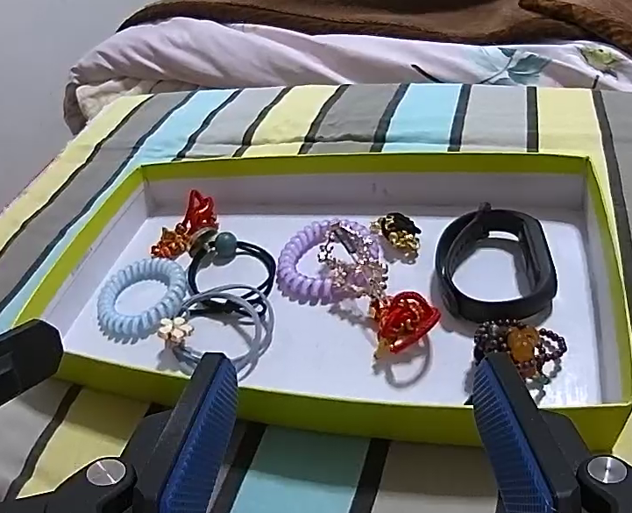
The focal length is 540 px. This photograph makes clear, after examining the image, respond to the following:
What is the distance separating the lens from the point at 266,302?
0.26 metres

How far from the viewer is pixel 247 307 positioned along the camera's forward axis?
0.839 feet

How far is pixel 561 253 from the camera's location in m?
0.25

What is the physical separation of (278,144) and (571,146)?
0.21 metres

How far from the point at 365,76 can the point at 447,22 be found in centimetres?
19.8

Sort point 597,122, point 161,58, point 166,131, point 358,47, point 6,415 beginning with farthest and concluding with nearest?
point 161,58, point 358,47, point 166,131, point 597,122, point 6,415

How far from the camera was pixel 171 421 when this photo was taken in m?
0.10

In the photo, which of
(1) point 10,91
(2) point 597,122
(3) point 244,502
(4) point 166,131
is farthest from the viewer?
(1) point 10,91

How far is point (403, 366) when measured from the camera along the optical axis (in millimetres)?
224

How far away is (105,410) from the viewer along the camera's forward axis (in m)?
0.24

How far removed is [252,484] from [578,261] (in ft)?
0.60

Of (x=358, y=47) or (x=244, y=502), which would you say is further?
(x=358, y=47)

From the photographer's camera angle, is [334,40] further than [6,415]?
Yes

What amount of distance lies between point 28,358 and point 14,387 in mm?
13

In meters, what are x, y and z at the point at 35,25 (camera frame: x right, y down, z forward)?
(-0.757, -0.598, 1.200)

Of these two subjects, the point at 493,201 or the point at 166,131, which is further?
the point at 166,131

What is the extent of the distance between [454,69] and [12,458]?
0.52 m

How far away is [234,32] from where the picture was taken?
2.196ft

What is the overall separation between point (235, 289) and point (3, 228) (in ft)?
0.82

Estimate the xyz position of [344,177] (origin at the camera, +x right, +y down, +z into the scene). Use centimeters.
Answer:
(1.6, -4.5, 30.7)

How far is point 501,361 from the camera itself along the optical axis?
0.365ft

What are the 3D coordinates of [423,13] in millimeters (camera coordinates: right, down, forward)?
(150, -345, 701)

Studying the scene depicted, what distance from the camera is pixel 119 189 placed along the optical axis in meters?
0.33
